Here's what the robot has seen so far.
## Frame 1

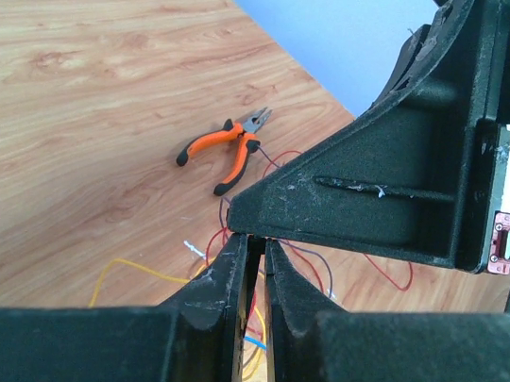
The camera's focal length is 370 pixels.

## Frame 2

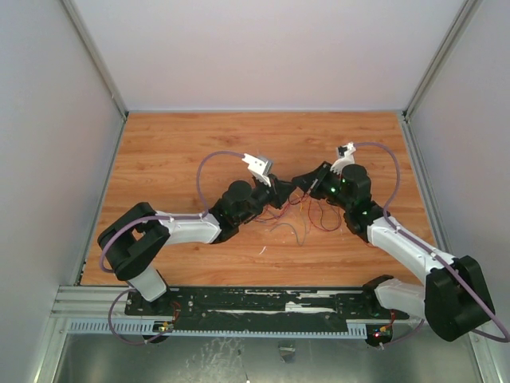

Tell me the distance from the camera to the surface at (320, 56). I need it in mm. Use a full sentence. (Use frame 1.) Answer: The photo places the surface at (320, 56) at a depth of 660 mm.
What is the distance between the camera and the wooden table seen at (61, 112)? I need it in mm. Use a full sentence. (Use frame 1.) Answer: The distance between the lens and the wooden table seen at (61, 112) is 356 mm.
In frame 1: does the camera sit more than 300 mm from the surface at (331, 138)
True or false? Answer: False
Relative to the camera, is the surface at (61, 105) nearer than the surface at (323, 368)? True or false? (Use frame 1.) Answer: False
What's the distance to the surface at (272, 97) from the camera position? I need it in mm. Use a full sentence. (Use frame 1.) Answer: The surface at (272, 97) is at a depth of 525 mm.
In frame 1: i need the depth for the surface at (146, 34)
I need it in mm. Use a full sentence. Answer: The surface at (146, 34) sits 487 mm from the camera.
